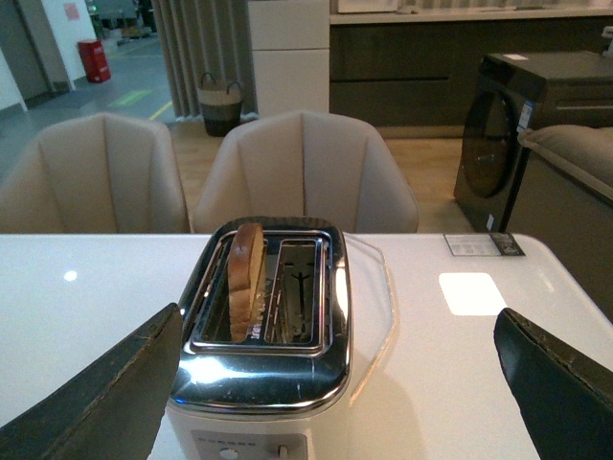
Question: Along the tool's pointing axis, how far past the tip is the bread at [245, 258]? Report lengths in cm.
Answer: 20.3 cm

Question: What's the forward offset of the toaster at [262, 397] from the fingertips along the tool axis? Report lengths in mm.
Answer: 96 mm

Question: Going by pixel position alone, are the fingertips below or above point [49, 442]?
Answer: above

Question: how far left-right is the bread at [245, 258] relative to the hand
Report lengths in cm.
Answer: 6.2 cm to the left

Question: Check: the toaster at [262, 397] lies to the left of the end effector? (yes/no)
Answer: yes

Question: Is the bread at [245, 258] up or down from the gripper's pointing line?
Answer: down

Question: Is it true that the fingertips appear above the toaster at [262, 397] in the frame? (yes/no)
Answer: yes

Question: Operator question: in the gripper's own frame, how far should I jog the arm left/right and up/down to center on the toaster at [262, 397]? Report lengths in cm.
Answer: 3.9 cm to the left, 16.1 cm down

